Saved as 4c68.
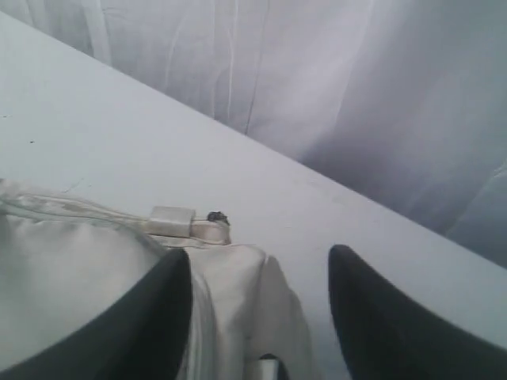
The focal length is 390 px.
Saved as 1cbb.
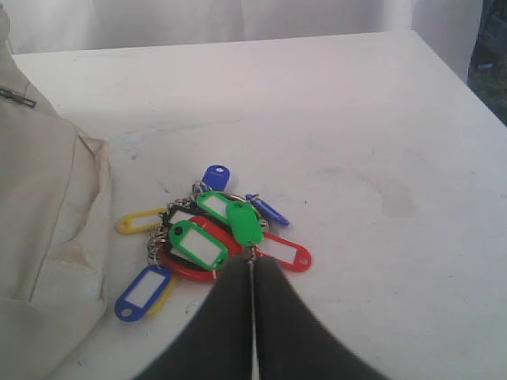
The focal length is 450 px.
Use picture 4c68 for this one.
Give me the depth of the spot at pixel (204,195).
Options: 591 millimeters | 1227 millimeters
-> 591 millimeters
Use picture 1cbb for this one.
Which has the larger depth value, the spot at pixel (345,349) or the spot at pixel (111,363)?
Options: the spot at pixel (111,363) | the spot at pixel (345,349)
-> the spot at pixel (111,363)
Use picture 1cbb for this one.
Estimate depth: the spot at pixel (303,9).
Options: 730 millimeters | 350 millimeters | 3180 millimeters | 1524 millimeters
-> 730 millimeters
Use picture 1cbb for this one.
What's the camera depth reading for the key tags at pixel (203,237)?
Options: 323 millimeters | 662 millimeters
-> 323 millimeters
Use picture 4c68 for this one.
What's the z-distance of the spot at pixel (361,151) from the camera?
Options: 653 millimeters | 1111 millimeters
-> 653 millimeters
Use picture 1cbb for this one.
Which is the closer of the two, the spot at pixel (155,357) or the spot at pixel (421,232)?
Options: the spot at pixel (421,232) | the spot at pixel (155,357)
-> the spot at pixel (155,357)
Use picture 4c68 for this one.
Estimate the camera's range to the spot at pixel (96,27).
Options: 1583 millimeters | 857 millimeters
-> 857 millimeters
